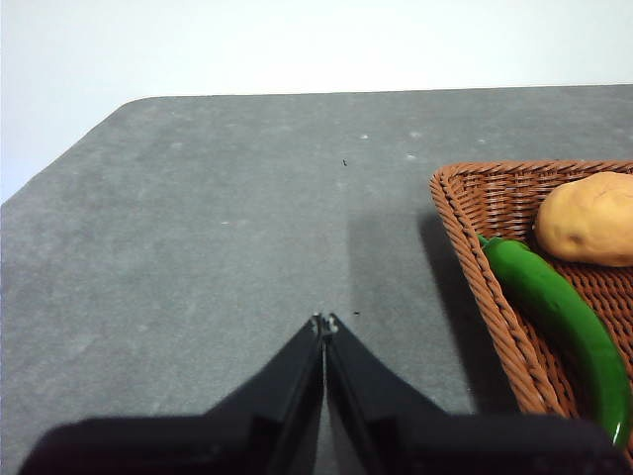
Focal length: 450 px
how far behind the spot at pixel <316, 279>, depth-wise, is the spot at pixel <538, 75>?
roughly 0.413 m
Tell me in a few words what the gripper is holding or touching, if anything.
Nothing; it is empty.
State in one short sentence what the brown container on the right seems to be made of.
It seems to be made of woven wicker.
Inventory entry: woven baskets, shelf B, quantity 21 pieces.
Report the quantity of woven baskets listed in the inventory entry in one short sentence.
The inventory entry lists 21 pieces.
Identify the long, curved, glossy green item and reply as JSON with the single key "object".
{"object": "green pepper"}
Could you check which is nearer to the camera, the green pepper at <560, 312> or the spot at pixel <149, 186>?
the green pepper at <560, 312>
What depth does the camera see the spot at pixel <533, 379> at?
roughly 0.188 m
